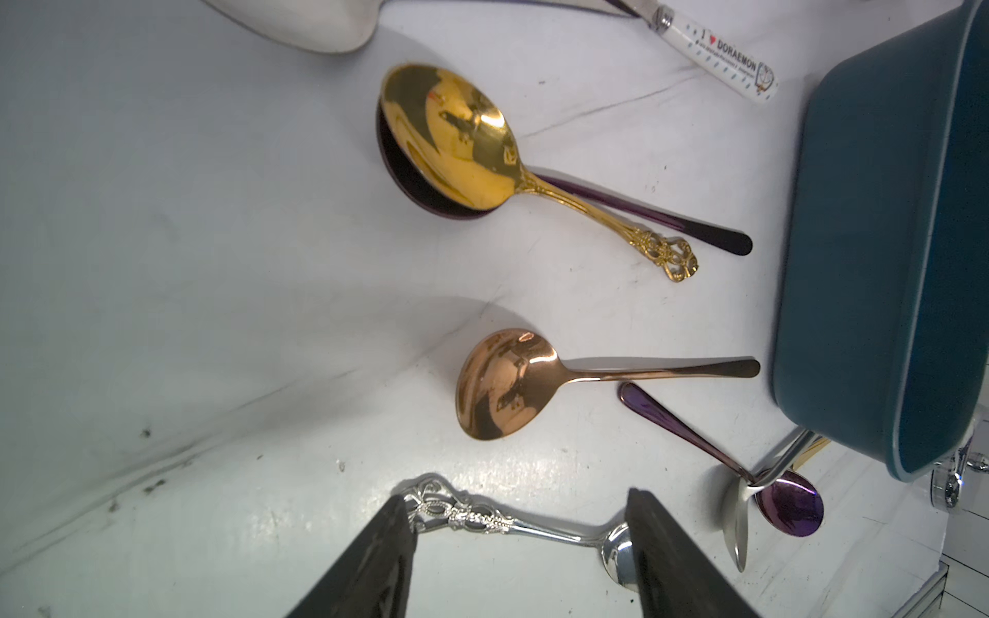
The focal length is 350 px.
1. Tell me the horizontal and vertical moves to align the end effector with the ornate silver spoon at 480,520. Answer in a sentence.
To face the ornate silver spoon at 480,520 head-on, the hand should translate 13 millimeters left and 52 millimeters down.
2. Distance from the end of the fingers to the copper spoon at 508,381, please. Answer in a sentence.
The distance separating the copper spoon at 508,381 from the fingertips is 44 millimeters.
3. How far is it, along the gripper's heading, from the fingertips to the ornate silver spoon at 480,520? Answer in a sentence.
The forward distance from the fingertips along the tool axis to the ornate silver spoon at 480,520 is 31 millimeters.
